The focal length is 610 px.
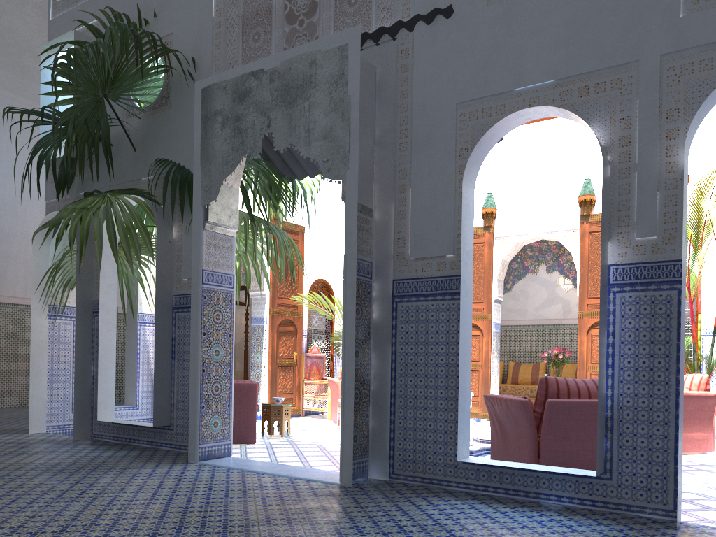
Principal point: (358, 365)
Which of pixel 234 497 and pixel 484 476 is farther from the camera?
pixel 484 476

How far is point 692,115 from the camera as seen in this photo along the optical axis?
101 inches

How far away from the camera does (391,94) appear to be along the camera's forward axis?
340 centimetres

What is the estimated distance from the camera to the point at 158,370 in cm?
429

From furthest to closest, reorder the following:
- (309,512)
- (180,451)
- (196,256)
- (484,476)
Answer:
(180,451)
(196,256)
(484,476)
(309,512)

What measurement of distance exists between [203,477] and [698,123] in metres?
2.88

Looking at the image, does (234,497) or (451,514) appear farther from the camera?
(234,497)

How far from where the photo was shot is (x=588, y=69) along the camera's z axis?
9.19 ft

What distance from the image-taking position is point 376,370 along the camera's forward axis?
3439mm

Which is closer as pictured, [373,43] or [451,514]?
[451,514]

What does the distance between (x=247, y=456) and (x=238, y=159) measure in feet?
7.28

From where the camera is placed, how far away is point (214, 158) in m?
3.74

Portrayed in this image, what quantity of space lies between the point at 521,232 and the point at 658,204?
17.0ft

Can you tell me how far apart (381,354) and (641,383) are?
1.34 meters

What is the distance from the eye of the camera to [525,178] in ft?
25.2

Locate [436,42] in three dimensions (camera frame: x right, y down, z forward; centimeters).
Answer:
(41, -170, 323)

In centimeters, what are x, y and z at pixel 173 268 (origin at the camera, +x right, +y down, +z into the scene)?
(-132, -69, 438)

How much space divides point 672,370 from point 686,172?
0.83m

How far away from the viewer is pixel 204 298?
3832mm

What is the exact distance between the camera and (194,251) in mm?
3837

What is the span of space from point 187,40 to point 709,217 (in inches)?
197

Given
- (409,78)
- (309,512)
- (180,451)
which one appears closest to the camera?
(309,512)

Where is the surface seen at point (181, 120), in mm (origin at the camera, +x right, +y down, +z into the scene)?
(-1250, -1731, 4335)
